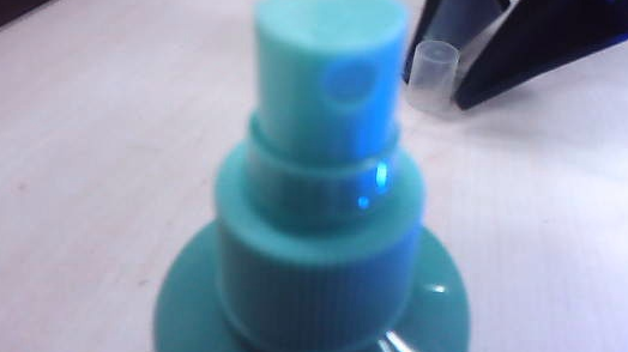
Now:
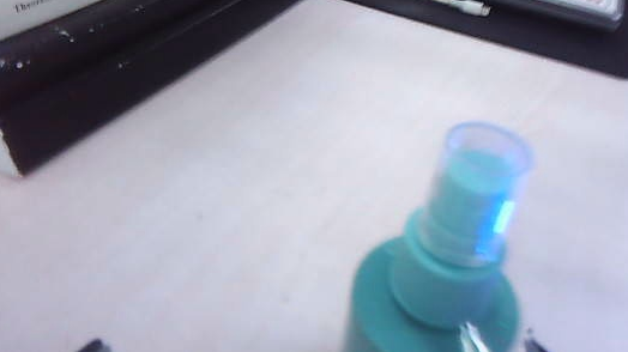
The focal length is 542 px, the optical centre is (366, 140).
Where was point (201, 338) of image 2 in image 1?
[15, 348]
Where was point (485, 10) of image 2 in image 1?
out of view
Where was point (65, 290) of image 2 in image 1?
out of view
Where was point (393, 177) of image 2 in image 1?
hidden
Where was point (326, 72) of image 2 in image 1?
[206, 8]
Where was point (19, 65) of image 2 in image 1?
out of view
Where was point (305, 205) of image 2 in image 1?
[175, 160]
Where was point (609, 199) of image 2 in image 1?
[547, 123]
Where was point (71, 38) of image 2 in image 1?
out of view
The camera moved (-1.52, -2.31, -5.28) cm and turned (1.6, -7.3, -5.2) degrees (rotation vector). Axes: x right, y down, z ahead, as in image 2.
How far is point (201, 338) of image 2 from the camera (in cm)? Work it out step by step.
In image 1: (15, 348)
Lens distortion: small
With the camera's turn undone = (15, 348) rotated by (-1.6, 7.3, 5.2) degrees = (87, 322)
Parallax in x = 87 − 201 = -114 px
Pixels from centre = 87 − 366 = -279 px
Depth = (focal length × move right − pixels from centre × move ahead) ÷ parallax = (542 × (-1.52) − (-279) × (-5.28)) ÷ (-114) = (-823.84 − 1473.12) ÷ (-114) = -2296.96 ÷ (-114) = 20.1 cm
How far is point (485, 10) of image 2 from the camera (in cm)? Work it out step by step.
In image 1: out of view, so can't triangulate
Depth by eye ≈ 43.5 cm
